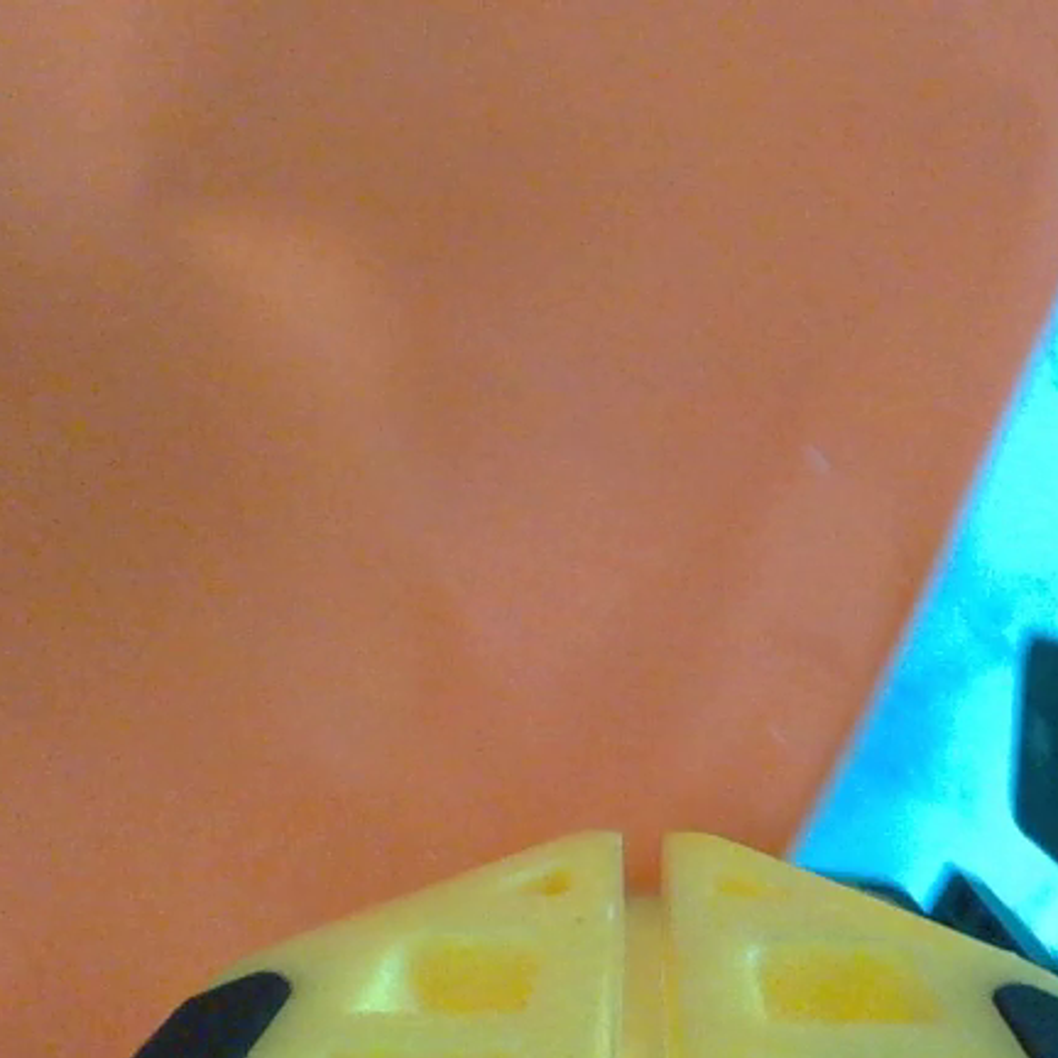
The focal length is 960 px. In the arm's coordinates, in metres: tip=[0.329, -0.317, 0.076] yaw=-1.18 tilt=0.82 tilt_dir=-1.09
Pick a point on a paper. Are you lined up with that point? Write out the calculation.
Paper: at (348, 442)
Spot straight below the gripper: (326, 661)
Gap right in the picture ≈ 0.007 m
Gap up in the picture ≈ 0.031 m
Picture right, in the arm's axes = (cos(yaw), sin(yaw)) = (cos(-1.18), sin(-1.18)) = (0.381, -0.925)
Picture up, in the arm's axes = (-sin(yaw), cos(yaw)) = (0.925, 0.381)
Move = gap right × picture right + gap up × picture up = 0.007 × (0.381, -0.925) + 0.031 × (0.925, 0.381) = (0.031, 0.005) m
New position = tip + move = (0.329, -0.317) + (0.031, 0.005) = (0.360, -0.312) m
Distance to move = √(0.031² + 0.005²) = 0.031 m
Lined up (within 0.02 m)? 0.031 ≥ 0.02, so no
